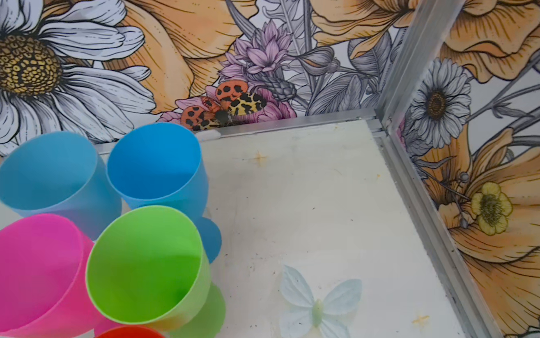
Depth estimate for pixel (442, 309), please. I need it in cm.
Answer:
Its depth is about 33.0 centimetres.
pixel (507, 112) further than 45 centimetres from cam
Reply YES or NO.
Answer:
NO
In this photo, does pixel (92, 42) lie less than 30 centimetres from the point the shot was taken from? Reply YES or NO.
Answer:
NO
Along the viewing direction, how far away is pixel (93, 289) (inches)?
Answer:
It's about 7.1 inches away.
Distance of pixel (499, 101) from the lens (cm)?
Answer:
Roughly 35.5 centimetres.
